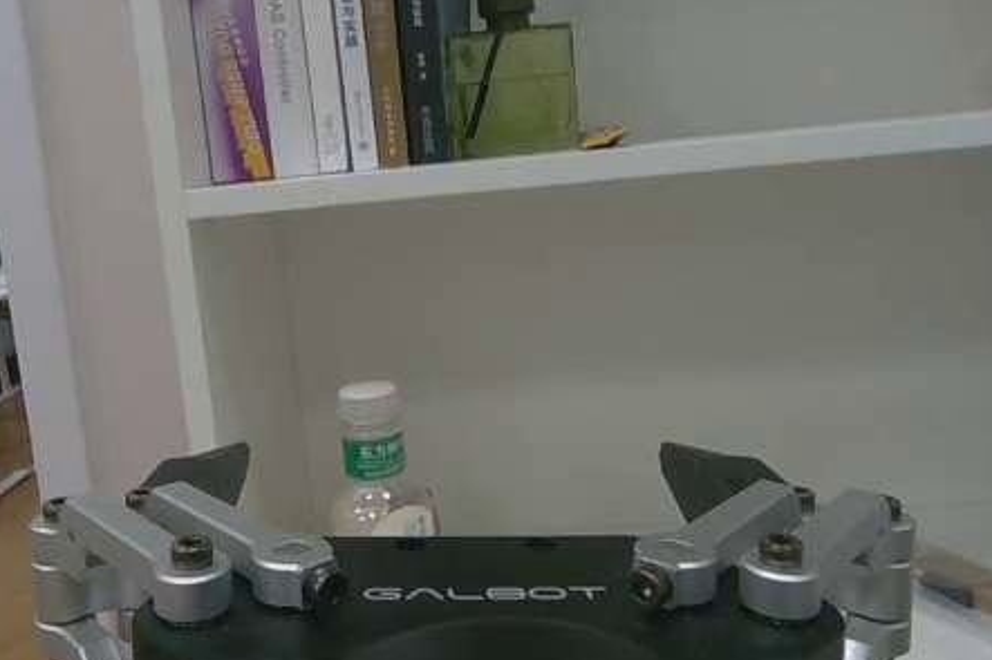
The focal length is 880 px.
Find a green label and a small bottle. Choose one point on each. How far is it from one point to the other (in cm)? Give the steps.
Green label: pixel (370, 459), depth ≈ 57.1 cm
Small bottle: pixel (379, 504), depth ≈ 57.1 cm
Offset across the image ≈ 3.0 cm
Depth offset = 57.1 - 57.1 = 0.0 cm
Straight-line distance = √(offset across the image² + depth offset²) = √(3.0² + 0.0²) = 3.0 cm
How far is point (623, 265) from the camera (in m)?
0.764
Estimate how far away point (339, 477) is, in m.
0.809
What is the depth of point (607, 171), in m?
0.518
